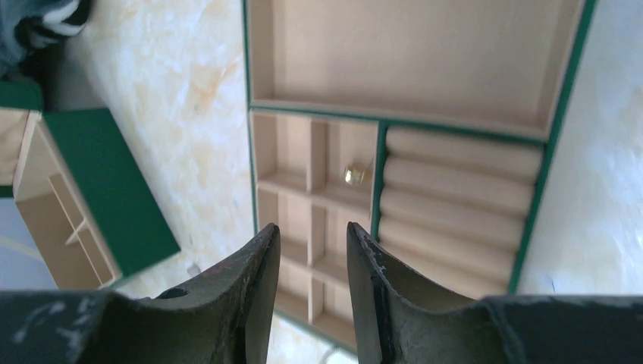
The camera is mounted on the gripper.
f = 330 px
As far as I can tell, the spot at pixel column 469, row 24 is 13.9cm from the camera.
Along the camera's viewing axis, the spot at pixel column 212, row 298 is 6.8cm out.
Taking depth into account, the spot at pixel column 450, row 164 and the spot at pixel column 113, row 66 are 32.9cm apart.
The spot at pixel column 588, row 211 and the spot at pixel column 81, row 19 are 41.5cm apart.
The Euclidean distance from the spot at pixel column 212, row 298 to the spot at pixel column 548, row 227 measures 14.5cm.
Ranking the spot at pixel column 113, row 66 and the spot at pixel column 450, row 164 by depth, the farther comes out as the spot at pixel column 113, row 66.
